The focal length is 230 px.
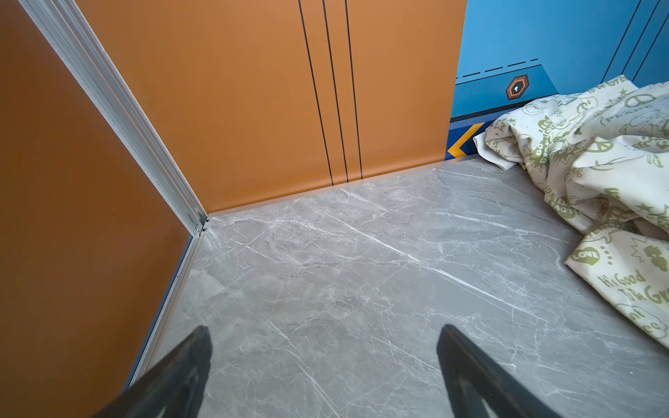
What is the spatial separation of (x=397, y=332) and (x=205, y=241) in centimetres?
39.6

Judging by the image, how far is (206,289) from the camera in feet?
1.286

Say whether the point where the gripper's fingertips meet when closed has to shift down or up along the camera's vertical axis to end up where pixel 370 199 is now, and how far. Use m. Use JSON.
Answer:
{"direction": "up", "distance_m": 0.062}

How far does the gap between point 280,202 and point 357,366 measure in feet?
1.132

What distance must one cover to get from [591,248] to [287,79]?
0.506m

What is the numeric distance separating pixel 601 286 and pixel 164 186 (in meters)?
0.706

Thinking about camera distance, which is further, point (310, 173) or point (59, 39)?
point (310, 173)

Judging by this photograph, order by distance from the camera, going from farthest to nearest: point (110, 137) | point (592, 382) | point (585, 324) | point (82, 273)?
point (110, 137)
point (82, 273)
point (585, 324)
point (592, 382)

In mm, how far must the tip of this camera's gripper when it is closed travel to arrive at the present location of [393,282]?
270

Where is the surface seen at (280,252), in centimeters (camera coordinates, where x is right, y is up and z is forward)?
(-8.5, -8.0, 42.2)

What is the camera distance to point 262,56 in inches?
15.94

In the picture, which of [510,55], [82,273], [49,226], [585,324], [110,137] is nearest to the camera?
[585,324]

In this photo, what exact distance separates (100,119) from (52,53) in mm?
89

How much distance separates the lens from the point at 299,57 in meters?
0.412

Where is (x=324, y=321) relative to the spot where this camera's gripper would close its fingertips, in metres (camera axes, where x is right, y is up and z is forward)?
(-0.004, -0.097, 0.223)

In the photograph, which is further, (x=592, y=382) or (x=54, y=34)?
(x=54, y=34)

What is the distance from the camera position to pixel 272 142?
19.60 inches

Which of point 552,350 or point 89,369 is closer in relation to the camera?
point 552,350

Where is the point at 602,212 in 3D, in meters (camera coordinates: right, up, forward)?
(0.369, -0.009, 0.314)

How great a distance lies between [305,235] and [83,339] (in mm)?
326

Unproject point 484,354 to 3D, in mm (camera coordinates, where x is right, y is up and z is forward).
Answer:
(51, -45, 76)

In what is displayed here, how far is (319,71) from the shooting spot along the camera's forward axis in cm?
42.8

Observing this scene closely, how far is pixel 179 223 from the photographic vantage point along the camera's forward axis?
53.2 centimetres

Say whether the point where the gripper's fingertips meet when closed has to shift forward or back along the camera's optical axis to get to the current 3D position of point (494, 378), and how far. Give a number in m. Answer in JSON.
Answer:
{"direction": "back", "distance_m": 0.027}

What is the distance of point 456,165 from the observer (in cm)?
50.9

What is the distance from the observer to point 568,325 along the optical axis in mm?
264

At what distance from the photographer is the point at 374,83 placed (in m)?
0.451
